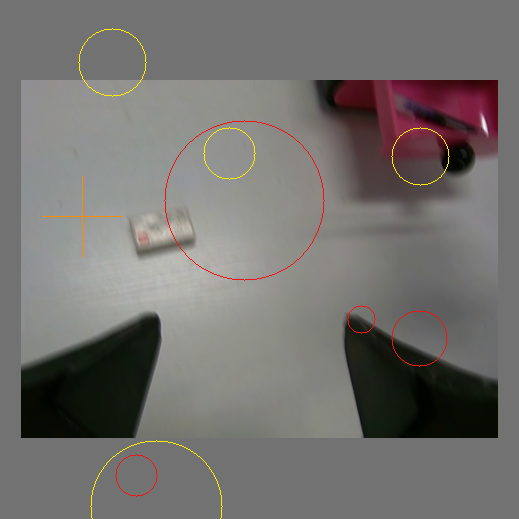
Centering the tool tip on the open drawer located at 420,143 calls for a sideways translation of 16 cm right.
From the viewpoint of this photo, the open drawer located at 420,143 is 32 cm away.
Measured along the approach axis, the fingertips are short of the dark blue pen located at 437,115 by 29 cm.
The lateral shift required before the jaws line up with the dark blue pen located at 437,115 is 19 cm right.
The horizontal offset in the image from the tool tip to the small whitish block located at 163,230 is 8 cm left.
